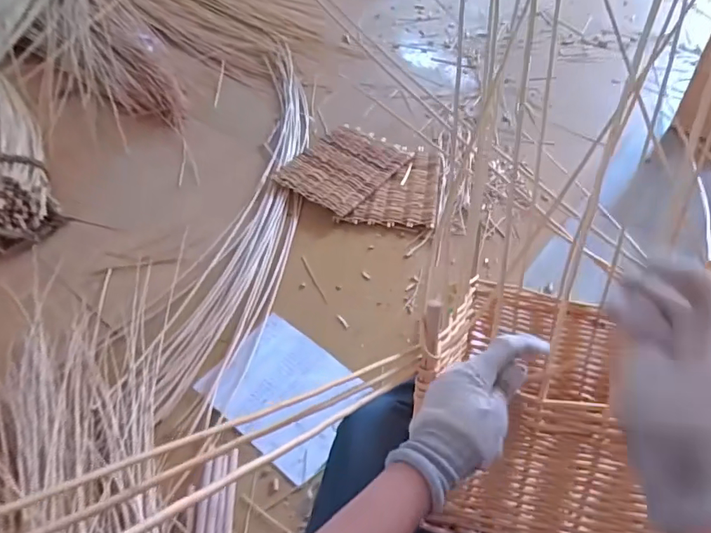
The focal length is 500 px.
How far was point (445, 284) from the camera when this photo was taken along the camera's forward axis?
1.102m

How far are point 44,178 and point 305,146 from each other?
65.3 cm

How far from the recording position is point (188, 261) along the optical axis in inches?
47.27

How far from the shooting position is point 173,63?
5.586ft

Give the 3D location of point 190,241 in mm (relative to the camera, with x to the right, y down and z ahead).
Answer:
(-398, -61, 1246)

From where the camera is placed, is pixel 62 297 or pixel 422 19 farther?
pixel 422 19

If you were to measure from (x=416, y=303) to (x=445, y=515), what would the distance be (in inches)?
23.10

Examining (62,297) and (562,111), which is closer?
(62,297)

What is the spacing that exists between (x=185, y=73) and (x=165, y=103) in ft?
0.515

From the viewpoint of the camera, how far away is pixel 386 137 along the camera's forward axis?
136.9cm

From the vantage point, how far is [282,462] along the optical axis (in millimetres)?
892

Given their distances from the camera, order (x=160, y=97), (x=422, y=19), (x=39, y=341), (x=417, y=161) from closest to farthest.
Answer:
(x=39, y=341) → (x=417, y=161) → (x=160, y=97) → (x=422, y=19)

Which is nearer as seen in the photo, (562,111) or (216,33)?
(562,111)

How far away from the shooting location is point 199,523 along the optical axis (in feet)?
2.756

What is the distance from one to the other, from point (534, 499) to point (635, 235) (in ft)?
2.709

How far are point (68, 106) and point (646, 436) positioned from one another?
1.722m

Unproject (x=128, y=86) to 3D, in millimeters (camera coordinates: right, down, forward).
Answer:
(-701, -560, 1607)

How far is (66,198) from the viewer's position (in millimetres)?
1363

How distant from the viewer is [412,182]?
128.0cm

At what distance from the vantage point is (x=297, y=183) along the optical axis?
1283mm

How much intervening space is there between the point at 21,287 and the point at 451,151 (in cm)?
110.4

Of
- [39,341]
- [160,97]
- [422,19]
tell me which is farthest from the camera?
[422,19]

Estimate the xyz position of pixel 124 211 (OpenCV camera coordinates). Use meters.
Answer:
(-0.580, -0.138, 1.304)
